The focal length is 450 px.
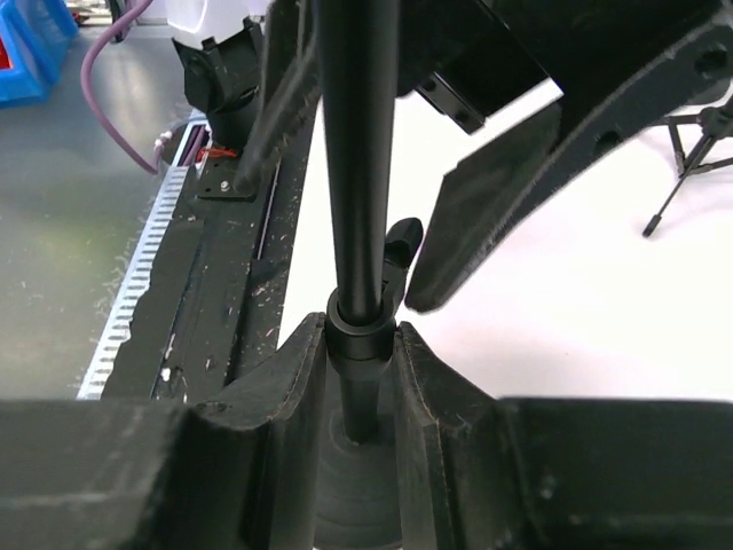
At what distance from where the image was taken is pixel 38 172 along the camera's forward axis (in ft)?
1.782

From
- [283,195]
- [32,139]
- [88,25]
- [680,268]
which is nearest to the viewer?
[680,268]

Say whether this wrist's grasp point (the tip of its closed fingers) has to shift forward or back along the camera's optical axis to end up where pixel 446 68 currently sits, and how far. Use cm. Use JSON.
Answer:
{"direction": "forward", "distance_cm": 2.5}

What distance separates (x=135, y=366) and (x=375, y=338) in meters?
0.347

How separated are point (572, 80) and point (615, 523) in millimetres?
148

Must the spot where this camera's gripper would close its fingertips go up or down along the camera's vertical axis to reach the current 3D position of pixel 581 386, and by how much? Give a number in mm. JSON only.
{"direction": "down", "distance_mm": 76}

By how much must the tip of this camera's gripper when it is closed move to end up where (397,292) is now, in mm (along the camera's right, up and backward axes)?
(12, 12, 14)

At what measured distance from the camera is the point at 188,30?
1.329ft

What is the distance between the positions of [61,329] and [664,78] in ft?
1.603

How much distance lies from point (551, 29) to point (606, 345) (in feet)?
1.084

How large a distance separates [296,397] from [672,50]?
13.4 cm

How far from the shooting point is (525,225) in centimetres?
47.1

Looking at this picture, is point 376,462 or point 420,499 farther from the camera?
point 376,462

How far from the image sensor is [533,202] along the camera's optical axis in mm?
144

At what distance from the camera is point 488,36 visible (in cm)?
16.4

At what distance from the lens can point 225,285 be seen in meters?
0.443

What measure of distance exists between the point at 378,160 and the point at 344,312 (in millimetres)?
53

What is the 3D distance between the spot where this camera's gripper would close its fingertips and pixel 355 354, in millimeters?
22

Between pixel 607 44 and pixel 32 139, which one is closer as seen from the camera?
pixel 607 44

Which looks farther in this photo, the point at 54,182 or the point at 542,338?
the point at 54,182

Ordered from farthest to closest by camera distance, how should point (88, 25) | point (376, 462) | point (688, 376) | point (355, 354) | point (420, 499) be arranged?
point (88, 25), point (688, 376), point (376, 462), point (355, 354), point (420, 499)

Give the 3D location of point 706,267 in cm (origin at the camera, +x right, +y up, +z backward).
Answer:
(33.0, 0.7, -43.3)

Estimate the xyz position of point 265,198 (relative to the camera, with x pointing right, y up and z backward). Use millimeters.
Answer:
(-117, 86, -508)

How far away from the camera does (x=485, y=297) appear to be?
425 mm

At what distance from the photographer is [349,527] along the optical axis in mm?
209

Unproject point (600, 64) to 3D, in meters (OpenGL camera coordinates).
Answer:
(0.073, 0.066, -0.139)

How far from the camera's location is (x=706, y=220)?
46.5 cm
